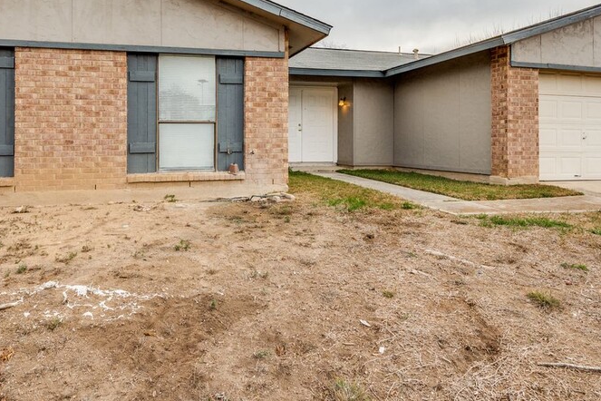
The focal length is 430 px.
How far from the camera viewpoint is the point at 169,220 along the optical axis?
5.94 meters

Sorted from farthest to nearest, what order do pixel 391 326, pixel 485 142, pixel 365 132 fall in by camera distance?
pixel 365 132 > pixel 485 142 > pixel 391 326

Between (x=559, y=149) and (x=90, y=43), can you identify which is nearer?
(x=90, y=43)

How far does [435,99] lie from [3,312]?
10893 mm

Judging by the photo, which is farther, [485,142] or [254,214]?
[485,142]

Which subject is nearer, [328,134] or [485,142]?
[485,142]

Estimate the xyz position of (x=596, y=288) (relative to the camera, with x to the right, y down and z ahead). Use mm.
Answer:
(2503, 698, 4241)

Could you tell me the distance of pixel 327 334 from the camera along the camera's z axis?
305cm

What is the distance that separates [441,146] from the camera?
11682 millimetres

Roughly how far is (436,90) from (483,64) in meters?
1.54

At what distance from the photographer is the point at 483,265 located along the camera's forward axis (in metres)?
4.63

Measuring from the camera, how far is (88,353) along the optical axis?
258 centimetres

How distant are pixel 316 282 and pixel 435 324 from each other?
1.02m

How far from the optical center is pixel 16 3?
19.3 feet

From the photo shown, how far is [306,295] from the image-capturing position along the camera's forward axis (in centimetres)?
363

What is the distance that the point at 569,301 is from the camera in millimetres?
3890

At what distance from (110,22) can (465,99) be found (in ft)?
27.2

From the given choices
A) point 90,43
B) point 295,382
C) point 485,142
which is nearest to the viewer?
point 295,382

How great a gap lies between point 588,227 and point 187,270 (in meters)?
5.48

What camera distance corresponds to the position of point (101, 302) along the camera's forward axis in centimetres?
323

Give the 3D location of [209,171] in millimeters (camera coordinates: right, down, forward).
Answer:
(-1611, -527, 7361)

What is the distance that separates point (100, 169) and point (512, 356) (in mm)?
6020

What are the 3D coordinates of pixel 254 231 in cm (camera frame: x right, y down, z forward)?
(-62, 36, 554)
